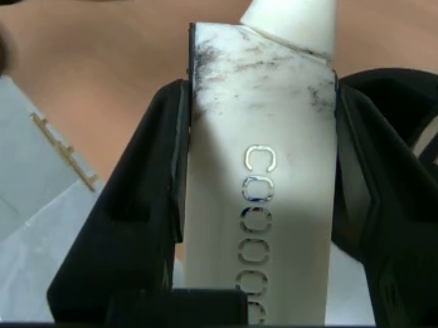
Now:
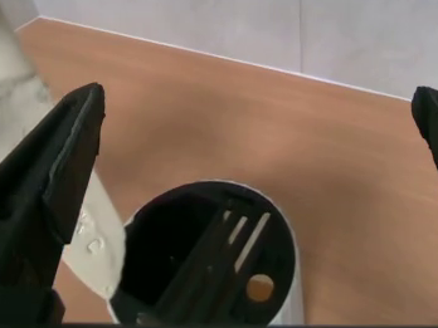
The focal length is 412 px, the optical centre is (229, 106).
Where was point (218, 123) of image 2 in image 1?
[355, 23]
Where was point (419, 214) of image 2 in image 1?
out of view
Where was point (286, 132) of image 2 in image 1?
out of view
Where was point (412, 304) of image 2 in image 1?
out of view
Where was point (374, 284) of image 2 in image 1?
out of view
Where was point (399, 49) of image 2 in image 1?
out of view
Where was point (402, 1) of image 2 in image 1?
out of view
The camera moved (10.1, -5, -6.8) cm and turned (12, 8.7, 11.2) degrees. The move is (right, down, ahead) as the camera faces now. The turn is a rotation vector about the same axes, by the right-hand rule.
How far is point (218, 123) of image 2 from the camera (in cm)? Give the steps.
In image 1: (355, 23)
Lens distortion: small
Without the rotation = (355, 23) rotated by (-12, -8.7, -11.2) degrees = (278, 96)
Parallax in x = 278 - 218 = 60 px
Pixels from centre = 278 - 229 = 49 px
Depth = (focal length * move right - pixels from centre * move ahead) / parallax = (412 * 10.1 - 49 * (-6.8)) / 60 = (4161.2 - (-333.2)) / 60 = 4494.4 / 60 = 74.9 cm
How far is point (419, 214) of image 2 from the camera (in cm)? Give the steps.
In image 1: out of view, so can't triangulate
Depth by eye ~ 54.9 cm
